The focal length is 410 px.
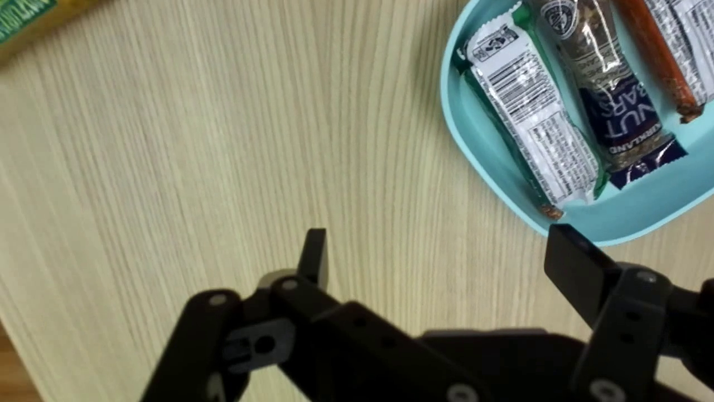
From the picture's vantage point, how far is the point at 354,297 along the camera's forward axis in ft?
1.01

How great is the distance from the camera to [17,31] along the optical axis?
0.21 meters

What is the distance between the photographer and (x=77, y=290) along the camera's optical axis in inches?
11.87

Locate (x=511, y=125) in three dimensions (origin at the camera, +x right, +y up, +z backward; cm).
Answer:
(8.4, 3.9, -22.6)

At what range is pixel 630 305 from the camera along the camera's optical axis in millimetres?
94

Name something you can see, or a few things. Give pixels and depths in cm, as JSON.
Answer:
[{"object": "dish", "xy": [653, 207], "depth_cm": 25.9}]

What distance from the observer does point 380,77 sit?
24.5 cm

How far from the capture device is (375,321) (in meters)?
0.09

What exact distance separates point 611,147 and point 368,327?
0.714ft

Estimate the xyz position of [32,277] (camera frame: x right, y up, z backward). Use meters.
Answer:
(-0.239, -0.059, -0.296)

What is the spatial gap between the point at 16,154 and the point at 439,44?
27.4 cm

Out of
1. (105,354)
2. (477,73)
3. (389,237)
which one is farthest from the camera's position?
(105,354)

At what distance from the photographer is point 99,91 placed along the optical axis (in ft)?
0.81

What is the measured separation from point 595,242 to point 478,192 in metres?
0.08

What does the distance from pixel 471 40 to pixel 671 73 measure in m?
0.11

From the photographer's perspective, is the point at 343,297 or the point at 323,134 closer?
the point at 323,134

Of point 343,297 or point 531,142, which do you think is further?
point 343,297

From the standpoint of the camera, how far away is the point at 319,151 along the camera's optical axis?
26.2 cm
